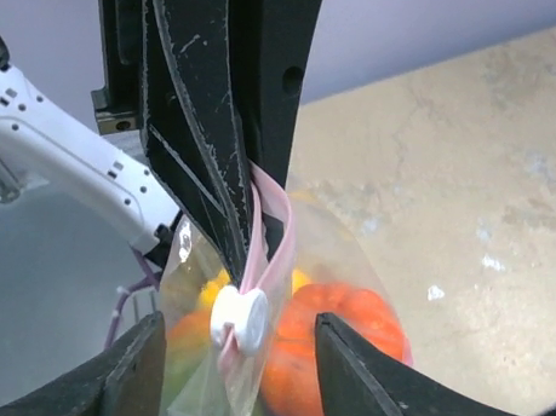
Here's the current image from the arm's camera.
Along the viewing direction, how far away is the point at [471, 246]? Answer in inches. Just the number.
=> 22.9
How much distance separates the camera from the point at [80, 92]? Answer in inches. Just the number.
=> 27.7
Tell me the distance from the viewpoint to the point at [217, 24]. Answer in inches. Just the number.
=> 6.1
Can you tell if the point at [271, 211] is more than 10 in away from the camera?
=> Nope.
